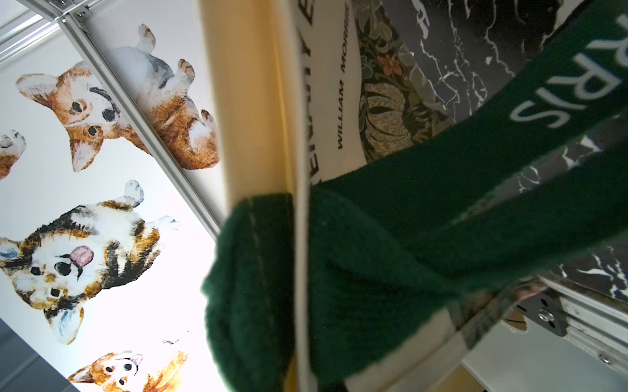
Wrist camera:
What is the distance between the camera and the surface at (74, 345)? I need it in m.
It's roughly 0.564m from the lens.
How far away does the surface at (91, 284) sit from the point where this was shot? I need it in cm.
That's 54.7cm.
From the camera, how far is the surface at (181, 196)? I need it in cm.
53.2cm, roughly.
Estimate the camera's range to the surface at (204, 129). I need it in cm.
It's roughly 53.2cm from the lens.
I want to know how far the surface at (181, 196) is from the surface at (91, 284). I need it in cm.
My estimate is 31.2cm.
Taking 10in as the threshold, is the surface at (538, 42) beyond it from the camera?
no
